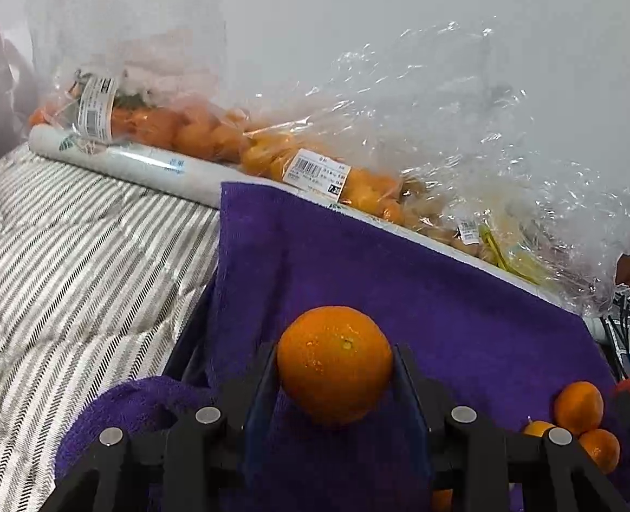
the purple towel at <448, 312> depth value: 23.9 cm
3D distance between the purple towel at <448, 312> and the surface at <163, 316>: 19.9 cm
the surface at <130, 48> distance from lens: 19.3 cm
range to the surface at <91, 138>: 21.7 cm
